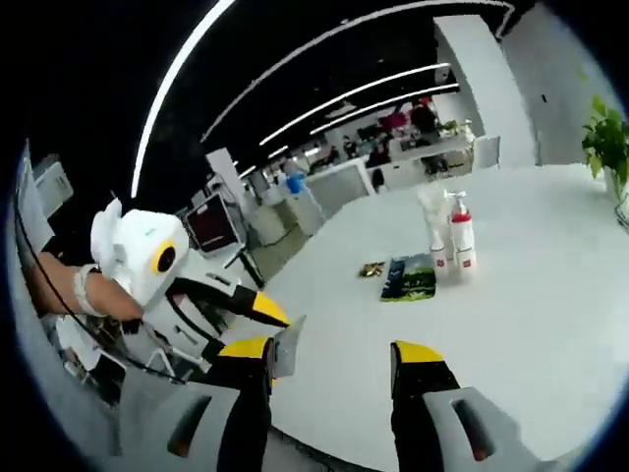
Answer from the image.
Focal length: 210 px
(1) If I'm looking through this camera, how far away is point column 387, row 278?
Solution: About 45.7 cm from the camera.
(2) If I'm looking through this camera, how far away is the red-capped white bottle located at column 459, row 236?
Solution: About 30.4 cm from the camera.
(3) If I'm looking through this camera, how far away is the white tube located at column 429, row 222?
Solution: About 34.6 cm from the camera.
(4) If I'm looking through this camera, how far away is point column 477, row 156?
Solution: About 120.6 cm from the camera.
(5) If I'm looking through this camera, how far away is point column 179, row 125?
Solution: About 49.6 cm from the camera.
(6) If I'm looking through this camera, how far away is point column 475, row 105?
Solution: About 164.2 cm from the camera.
